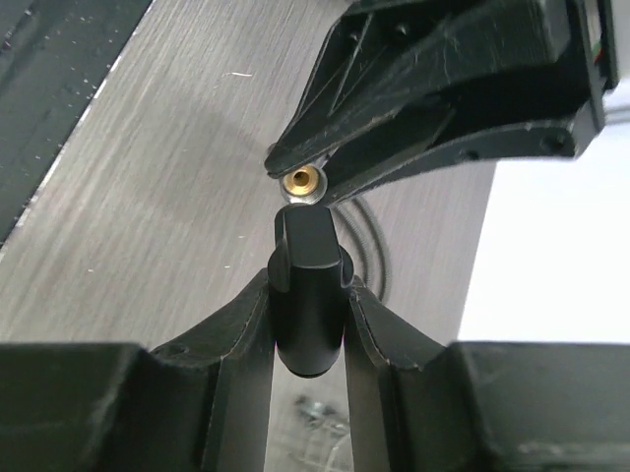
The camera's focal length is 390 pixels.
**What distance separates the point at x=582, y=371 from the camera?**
33 millimetres

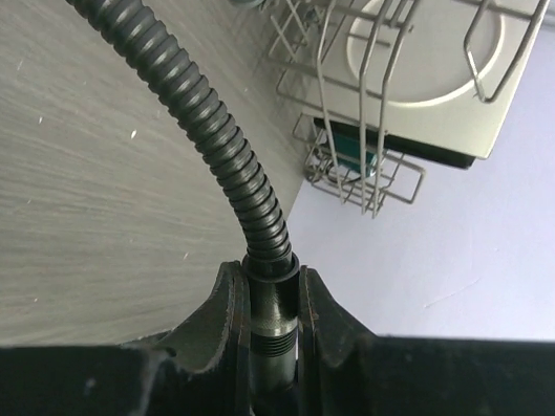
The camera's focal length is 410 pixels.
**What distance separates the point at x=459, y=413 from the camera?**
30 millimetres

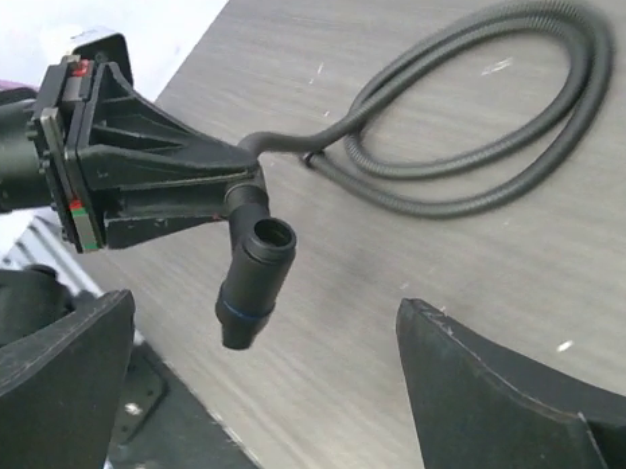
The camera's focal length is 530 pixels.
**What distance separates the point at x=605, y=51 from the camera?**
388 millimetres

